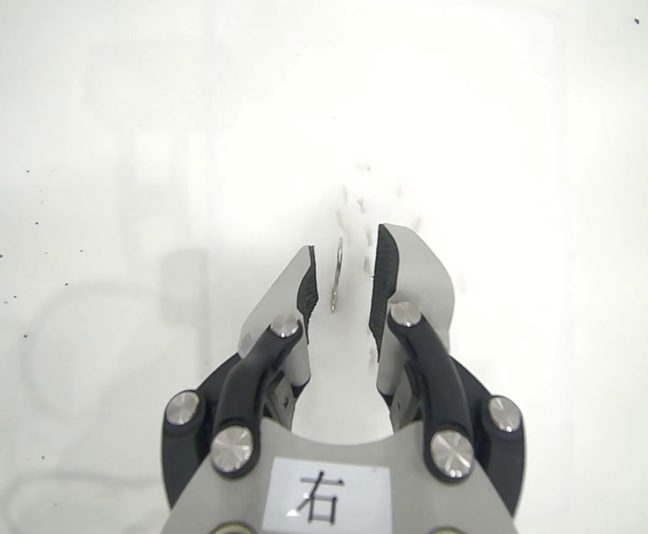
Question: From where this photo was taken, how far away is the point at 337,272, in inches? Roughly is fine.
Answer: 6 inches

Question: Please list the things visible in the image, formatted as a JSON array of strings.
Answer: ["two-fingered gripper", "thin metallic object", "white label with a black character", "white surface", "small dark specks", "faint shadows"]

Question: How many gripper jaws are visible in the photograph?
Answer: Two jaws.

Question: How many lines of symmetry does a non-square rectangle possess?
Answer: A non-square rectangle possesses two lines of symmetry.

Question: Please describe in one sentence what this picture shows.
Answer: A two-fingered mechanical gripper is positioned over a white surface with a thin metallic object between its open jaws.

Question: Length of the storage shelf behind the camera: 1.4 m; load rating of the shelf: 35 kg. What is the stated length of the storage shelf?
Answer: The stated length of the storage shelf is 1.4 m.

